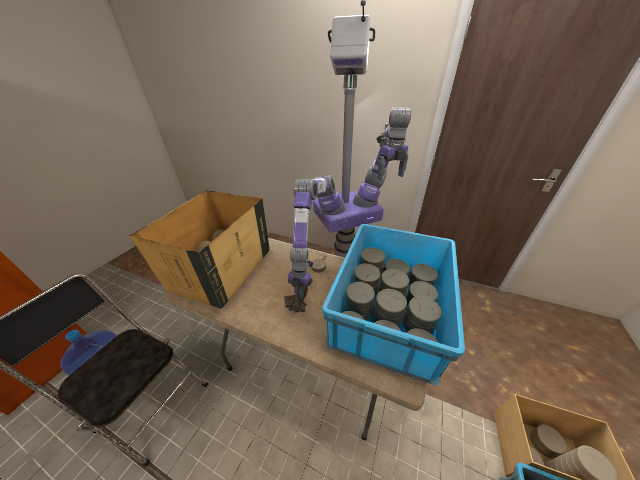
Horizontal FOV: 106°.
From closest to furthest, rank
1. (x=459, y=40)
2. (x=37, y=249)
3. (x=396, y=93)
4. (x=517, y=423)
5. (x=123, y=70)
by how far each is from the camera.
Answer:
1. (x=517, y=423)
2. (x=459, y=40)
3. (x=396, y=93)
4. (x=37, y=249)
5. (x=123, y=70)

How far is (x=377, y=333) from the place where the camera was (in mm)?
752

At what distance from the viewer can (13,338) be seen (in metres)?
1.05

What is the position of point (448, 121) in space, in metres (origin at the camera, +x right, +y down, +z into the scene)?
(0.856, -0.790, 1.599)

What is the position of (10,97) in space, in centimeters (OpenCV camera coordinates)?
(-225.1, -103.6, 174.5)

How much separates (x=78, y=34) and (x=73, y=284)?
86.90 inches

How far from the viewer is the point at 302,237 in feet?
3.34

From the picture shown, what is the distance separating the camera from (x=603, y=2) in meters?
1.11

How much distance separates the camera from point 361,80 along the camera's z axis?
1.67 meters

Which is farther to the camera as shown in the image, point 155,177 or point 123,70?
point 155,177

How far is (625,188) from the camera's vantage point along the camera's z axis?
4.693ft

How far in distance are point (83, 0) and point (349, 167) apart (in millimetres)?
2672

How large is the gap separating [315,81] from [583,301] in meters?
2.69

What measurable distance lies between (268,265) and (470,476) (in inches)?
57.46

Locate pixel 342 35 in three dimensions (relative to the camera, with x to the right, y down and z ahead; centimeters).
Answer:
(9.4, -85.5, 100.3)

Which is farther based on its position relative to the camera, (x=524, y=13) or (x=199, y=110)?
(x=199, y=110)

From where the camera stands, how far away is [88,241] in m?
2.36

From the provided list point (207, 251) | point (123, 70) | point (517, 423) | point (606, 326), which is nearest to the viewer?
point (207, 251)

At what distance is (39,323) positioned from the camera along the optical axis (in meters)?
1.12

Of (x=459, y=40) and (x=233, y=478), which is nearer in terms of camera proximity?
(x=233, y=478)

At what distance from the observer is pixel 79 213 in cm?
225.0

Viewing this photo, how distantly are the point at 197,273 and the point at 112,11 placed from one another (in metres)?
2.81

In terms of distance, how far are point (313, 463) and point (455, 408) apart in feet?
2.84
